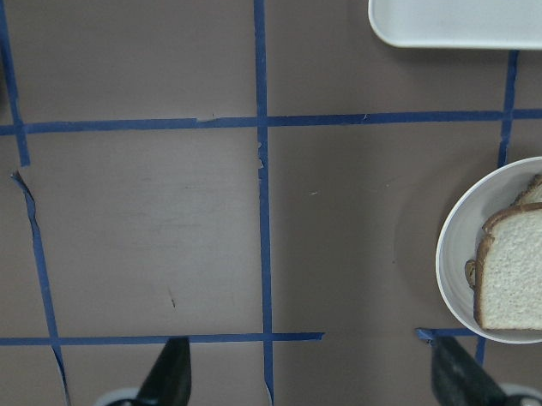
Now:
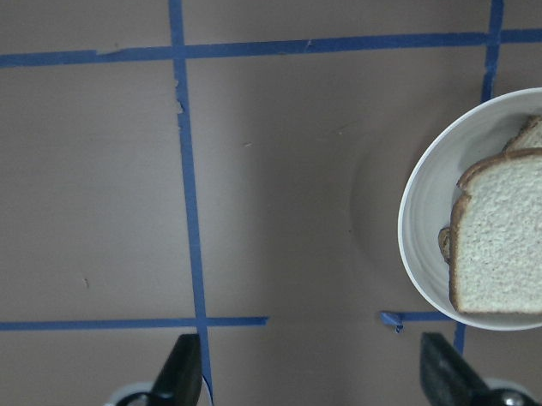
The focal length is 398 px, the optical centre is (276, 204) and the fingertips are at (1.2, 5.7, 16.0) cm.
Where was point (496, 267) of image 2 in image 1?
[513, 293]
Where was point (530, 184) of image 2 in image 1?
[540, 230]
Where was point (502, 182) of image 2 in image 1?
[519, 228]
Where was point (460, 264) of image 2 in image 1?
[484, 290]
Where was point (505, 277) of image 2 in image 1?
[520, 301]
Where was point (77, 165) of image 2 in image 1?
[173, 208]
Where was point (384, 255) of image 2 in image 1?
[421, 282]
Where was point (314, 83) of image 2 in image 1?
[368, 147]
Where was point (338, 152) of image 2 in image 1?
[385, 200]
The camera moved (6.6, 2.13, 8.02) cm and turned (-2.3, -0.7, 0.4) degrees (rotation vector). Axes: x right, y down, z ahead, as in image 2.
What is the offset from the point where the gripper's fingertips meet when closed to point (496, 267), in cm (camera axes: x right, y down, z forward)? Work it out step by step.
Match in image 1: (513, 293)
Lens distortion: small
With the camera's turn undone = (513, 293) rotated by (2.3, 0.7, -0.4) degrees = (518, 275)
Disparity in x = 518 - 496 = 22 px
Pixels from centre = 518 - 276 = 242 px
Depth = (focal length × move right - pixels from centre × move ahead) / disparity = (398 × 6.6 - 242 × 8.02) / 22 = (2626.8 - 1940.84) / 22 = 685.96 / 22 = 31.2 cm
Right of the camera = (x - centre x) × depth / focal length = (496 - 276) × 31.2 / 398 = 17.2 cm
Down from the camera = (y - centre y) × depth / focal length = (267 - 204) × 31.2 / 398 = 4.9 cm
From the fingertips = (right, down, depth) - fingertips = (17.2, 4.9, 31.2) - (1.2, 5.7, 16.0) = (16.0, -0.8, 15.2) cm
If I closed now, would that point be between the fingertips? no
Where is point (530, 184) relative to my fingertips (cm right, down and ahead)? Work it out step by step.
Match in image 1: (540, 230)
Lens distortion: small
With the camera's turn undone = (540, 230) rotated by (2.3, 0.7, -0.4) degrees = (547, 212)
Disparity in y = 212 - 184 = 28 px
Pixels from centre = 212 - 204 = 8 px
Depth = (focal length × move down - pixels from centre × move ahead) / disparity = (398 × 2.13 - 8 × 8.02) / 28 = (847.74 - 64.16) / 28 = 783.58 / 28 = 28.0 cm
Right of the camera = (x - centre x) × depth / focal length = (530 - 276) × 28.0 / 398 = 17.9 cm
Down from the camera = (y - centre y) × depth / focal length = (184 - 204) × 28.0 / 398 = -1.4 cm
From the fingertips = (right, down, depth) - fingertips = (17.9, -1.4, 28.0) - (1.2, 5.7, 16.0) = (16.7, -7.1, 12.0) cm
If I closed now, would that point be between the fingertips? no
